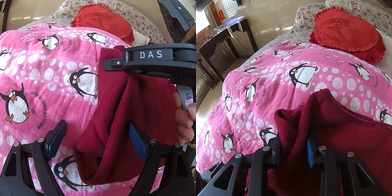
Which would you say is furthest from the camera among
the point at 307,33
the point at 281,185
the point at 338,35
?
the point at 307,33

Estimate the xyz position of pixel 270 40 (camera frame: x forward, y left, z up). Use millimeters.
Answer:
(1190, 350, 881)

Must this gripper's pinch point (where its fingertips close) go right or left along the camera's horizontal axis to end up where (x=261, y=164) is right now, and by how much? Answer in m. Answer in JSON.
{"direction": "left", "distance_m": 0.022}

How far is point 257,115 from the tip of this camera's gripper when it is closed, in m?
0.08

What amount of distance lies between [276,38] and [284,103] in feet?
1.99

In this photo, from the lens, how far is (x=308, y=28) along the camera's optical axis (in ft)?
1.78

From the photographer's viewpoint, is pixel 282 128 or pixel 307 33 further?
pixel 307 33

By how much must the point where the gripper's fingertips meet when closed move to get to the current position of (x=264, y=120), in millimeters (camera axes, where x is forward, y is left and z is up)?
(29, 50, 11)

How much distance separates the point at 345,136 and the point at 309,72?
121 millimetres

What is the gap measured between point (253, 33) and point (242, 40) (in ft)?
1.02

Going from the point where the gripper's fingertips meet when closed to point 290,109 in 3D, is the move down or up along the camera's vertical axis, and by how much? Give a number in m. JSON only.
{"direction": "up", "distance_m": 0.031}

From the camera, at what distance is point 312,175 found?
0.08 metres

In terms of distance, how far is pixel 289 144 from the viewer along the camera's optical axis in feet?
0.27

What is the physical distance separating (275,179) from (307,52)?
24.7 centimetres

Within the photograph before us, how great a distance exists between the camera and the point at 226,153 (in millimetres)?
141

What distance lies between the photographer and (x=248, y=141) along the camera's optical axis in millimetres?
157

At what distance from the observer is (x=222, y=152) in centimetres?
14.1

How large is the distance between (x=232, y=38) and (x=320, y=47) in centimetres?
198.7

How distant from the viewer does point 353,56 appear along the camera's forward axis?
19.0 cm

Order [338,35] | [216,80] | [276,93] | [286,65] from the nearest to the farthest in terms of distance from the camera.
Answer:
[276,93], [286,65], [338,35], [216,80]

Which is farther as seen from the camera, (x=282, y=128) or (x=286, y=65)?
(x=286, y=65)

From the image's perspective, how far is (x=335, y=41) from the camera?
352mm

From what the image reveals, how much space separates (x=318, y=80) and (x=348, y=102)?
0.06 meters

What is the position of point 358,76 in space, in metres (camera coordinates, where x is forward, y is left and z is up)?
(0.138, -0.117, 0.042)

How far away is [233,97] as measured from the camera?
218 mm

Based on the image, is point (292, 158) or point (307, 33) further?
point (307, 33)

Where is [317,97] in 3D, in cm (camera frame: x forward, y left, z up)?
(11.7, -3.0, 0.1)
